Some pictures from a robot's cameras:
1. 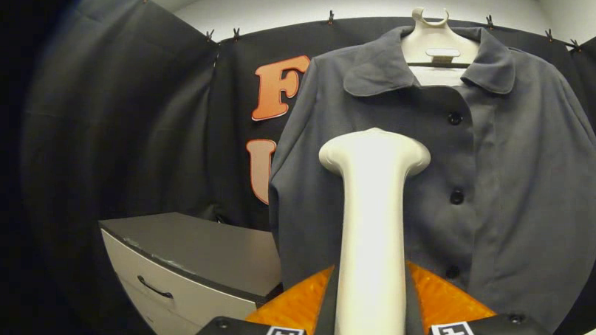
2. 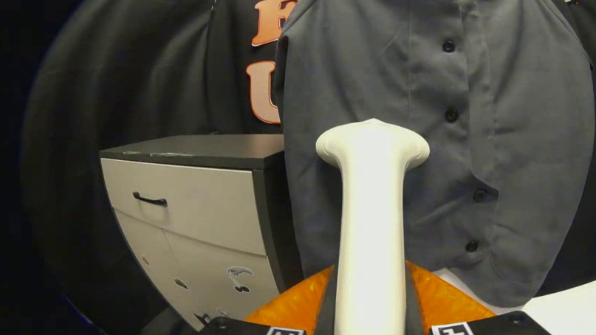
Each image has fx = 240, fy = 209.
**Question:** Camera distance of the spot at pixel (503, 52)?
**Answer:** roughly 184 mm

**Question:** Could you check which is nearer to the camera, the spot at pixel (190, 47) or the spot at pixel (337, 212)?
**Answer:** the spot at pixel (337, 212)

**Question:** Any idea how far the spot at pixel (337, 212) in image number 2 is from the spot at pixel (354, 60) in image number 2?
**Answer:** roughly 219 mm

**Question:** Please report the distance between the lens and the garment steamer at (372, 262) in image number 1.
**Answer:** roughly 108 mm

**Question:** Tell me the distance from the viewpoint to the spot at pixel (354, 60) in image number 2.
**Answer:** roughly 268 mm

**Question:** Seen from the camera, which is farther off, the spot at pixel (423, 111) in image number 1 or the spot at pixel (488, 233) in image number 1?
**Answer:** the spot at pixel (423, 111) in image number 1

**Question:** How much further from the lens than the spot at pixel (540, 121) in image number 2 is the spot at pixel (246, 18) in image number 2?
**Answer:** roughly 842 mm

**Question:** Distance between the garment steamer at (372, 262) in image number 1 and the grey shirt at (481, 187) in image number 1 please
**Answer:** roughly 186 mm

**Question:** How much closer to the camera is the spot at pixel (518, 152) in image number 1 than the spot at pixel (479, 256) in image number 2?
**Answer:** 38 mm

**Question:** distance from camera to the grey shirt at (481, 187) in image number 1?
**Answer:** roughly 202 mm

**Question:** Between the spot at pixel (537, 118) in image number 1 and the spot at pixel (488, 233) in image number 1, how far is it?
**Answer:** roughly 181 mm

